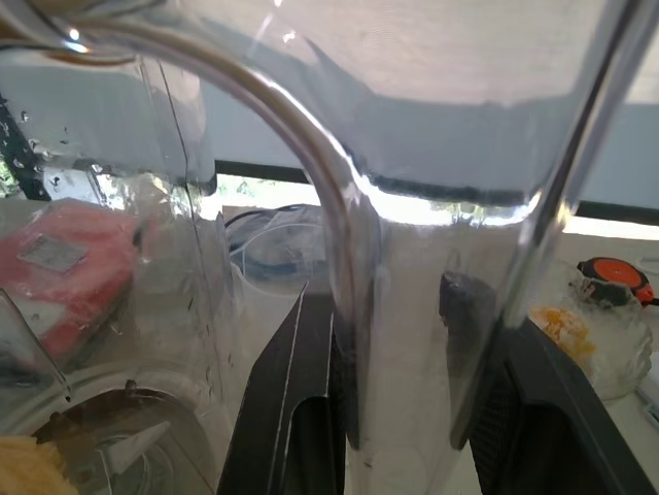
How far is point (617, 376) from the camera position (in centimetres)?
34.2

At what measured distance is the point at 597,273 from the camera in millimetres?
393

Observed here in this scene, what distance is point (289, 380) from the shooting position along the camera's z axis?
0.06 metres

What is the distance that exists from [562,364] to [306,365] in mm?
46

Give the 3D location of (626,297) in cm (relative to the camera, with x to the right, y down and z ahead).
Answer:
(28.1, 4.8, 37.6)

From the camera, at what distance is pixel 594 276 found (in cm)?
39.4

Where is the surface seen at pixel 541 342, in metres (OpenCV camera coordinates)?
(0.040, 0.018, 0.076)

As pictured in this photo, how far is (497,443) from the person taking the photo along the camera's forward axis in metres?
0.07

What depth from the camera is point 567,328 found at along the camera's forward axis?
0.34 m

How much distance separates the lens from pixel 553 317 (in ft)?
1.14

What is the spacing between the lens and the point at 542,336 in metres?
0.08

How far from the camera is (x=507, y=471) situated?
6.7 cm

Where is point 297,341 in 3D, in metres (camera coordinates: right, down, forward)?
(-0.005, 0.016, 0.069)
